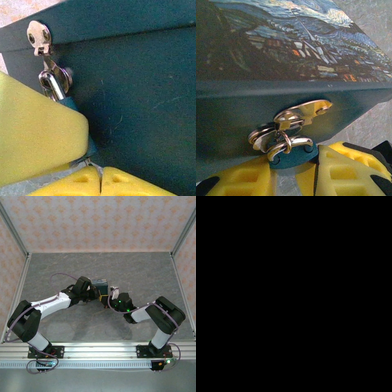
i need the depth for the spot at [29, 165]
7.2 cm.
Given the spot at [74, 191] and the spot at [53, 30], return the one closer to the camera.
The spot at [74, 191].
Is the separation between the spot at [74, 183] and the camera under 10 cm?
Yes.
